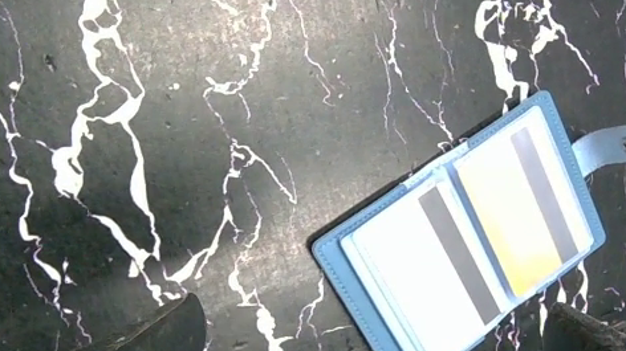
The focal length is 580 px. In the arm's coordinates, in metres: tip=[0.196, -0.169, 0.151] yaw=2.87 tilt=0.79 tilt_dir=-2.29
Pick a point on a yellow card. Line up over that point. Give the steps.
Yellow card: pixel (525, 209)
Spot straight below the gripper: (255, 228)
Gap right in the image ≈ 0.147 m
Gap up in the image ≈ 0.004 m
Image right, in the arm's axes = (cos(yaw), sin(yaw)) = (cos(2.87), sin(2.87)) = (-0.963, 0.268)
Image up, in the arm's axes = (-sin(yaw), cos(yaw)) = (-0.268, -0.963)
Move = gap right × image right + gap up × image up = 0.147 × (-0.963, 0.268) + 0.004 × (-0.268, -0.963) = (-0.143, 0.036) m
Goal = tip + move = (0.196, -0.169) + (-0.143, 0.036) = (0.053, -0.133) m
Length of the move = √((-0.143)² + 0.036²) = 0.147 m
Lined up before the move (within 0.02 m)? 0.147 ≥ 0.02, so no
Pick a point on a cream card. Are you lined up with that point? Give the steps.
Cream card: pixel (423, 270)
Spot straight below the gripper: (255, 228)
Gap right in the image ≈ 0.084 m
Gap up in the image ≈ -0.025 m
Image right, in the arm's axes = (cos(yaw), sin(yaw)) = (cos(2.87), sin(2.87)) = (-0.963, 0.268)
Image up, in the arm's axes = (-sin(yaw), cos(yaw)) = (-0.268, -0.963)
Move = gap right × image right + gap up × image up = 0.084 × (-0.963, 0.268) + (-0.025) × (-0.268, -0.963) = (-0.074, 0.047) m
Goal = tip + move = (0.196, -0.169) + (-0.074, 0.047) = (0.122, -0.122) m
Length of the move = √((-0.074)² + 0.047²) = 0.088 m
Lined up (within 0.02 m)? 0.088 ≥ 0.02, so no
